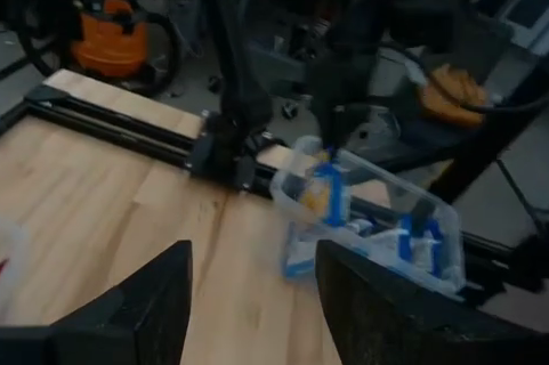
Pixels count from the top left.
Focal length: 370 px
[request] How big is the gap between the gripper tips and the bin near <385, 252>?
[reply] 15.2 in
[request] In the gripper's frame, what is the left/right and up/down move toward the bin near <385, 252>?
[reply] 7.2 in right, 6.4 in down
